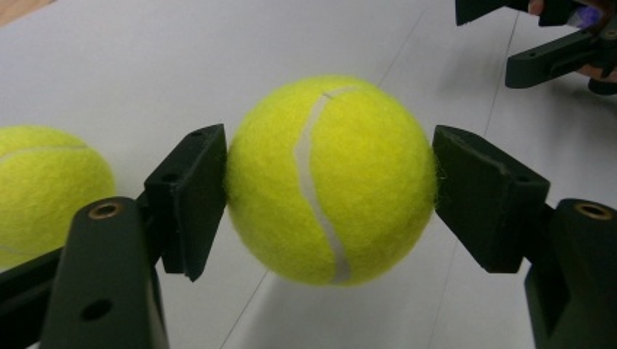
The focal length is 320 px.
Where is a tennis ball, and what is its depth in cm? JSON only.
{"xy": [331, 181], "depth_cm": 8.6}
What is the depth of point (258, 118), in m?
0.10
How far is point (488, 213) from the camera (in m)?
0.08
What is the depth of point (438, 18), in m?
0.34
